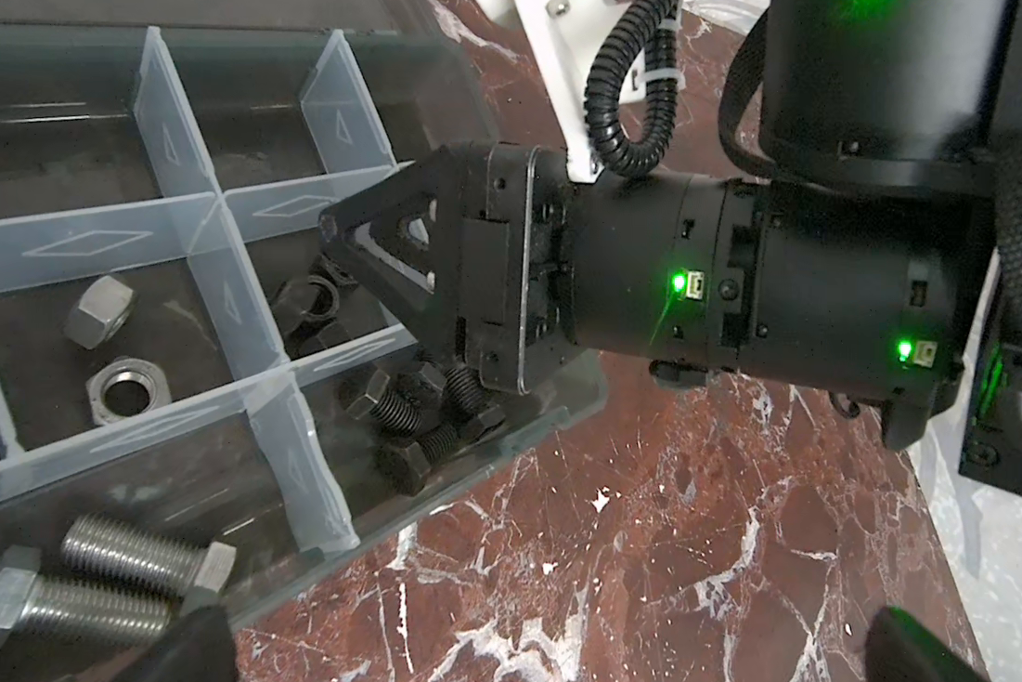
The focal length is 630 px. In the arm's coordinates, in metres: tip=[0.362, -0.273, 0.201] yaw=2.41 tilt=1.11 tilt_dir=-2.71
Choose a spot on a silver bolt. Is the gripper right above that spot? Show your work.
Silver bolt: at (105, 545)
Where the gripper would land: (225, 658)
Gap right in the image ~ -0.047 m
Gap up in the image ~ 0.029 m
Image right, in the arm's axes = (cos(yaw), sin(yaw)) = (cos(2.41), sin(2.41)) = (-0.744, 0.668)
Image up, in the arm's axes = (-sin(yaw), cos(yaw)) = (-0.668, -0.744)
Move = gap right * image right + gap up * image up = -0.047 * (-0.744, 0.668) + 0.029 * (-0.668, -0.744) = (0.016, -0.053) m
New position = tip + move = (0.362, -0.273) + (0.016, -0.053) = (0.378, -0.326) m
Distance to move = sqrt(0.016**2 + (-0.053)**2) = 0.055 m
Lined up (within 0.02 m)? 0.055 >= 0.02, so no
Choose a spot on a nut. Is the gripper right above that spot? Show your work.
Nut: at (105, 306)
Where the gripper would land: (225, 658)
Gap right in the image ~ -0.068 m
Gap up in the image ~ 0.099 m
Image right, in the arm's axes = (cos(yaw), sin(yaw)) = (cos(2.41), sin(2.41)) = (-0.744, 0.668)
Image up, in the arm's axes = (-sin(yaw), cos(yaw)) = (-0.668, -0.744)
Move = gap right * image right + gap up * image up = -0.068 * (-0.744, 0.668) + 0.099 * (-0.668, -0.744) = (-0.016, -0.119) m
New position = tip + move = (0.362, -0.273) + (-0.016, -0.119) = (0.346, -0.392) m
Distance to move = sqrt((-0.016)**2 + (-0.119)**2) = 0.120 m
Lined up (within 0.02 m)? 0.120 >= 0.02, so no
